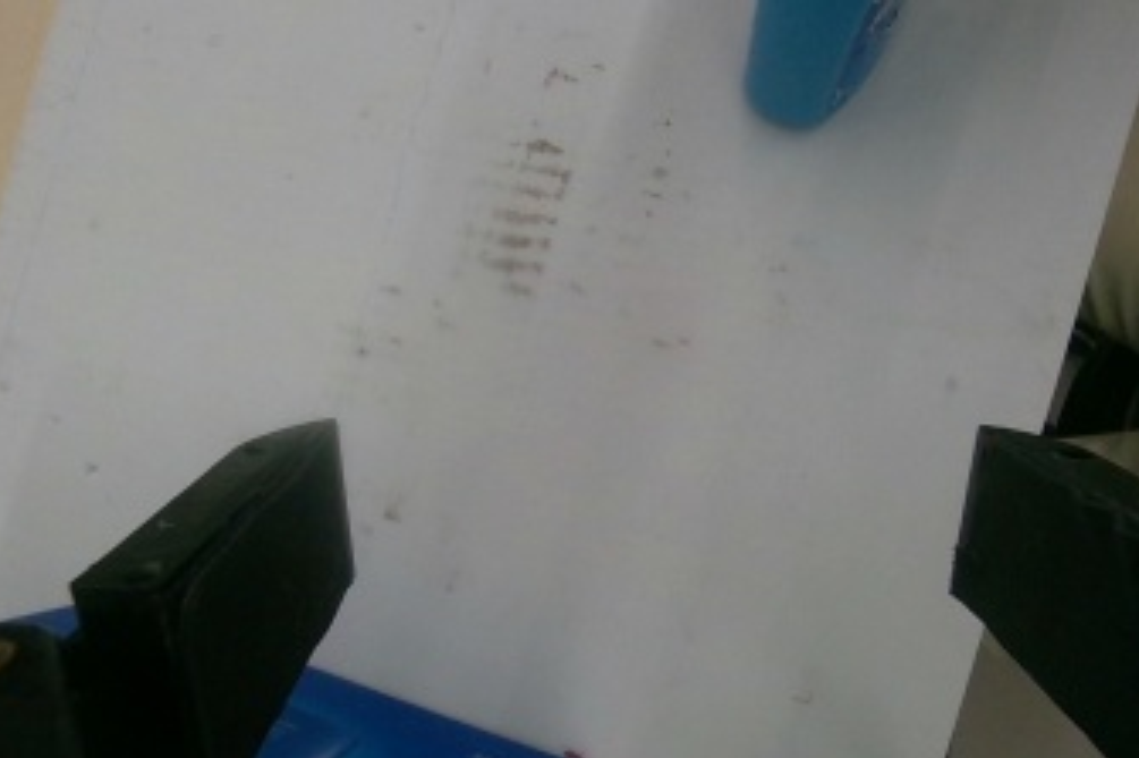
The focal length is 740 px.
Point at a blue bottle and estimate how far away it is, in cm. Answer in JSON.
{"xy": [821, 39], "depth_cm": 25.7}
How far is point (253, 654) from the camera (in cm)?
7.4
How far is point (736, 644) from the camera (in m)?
0.313
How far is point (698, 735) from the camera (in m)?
0.312
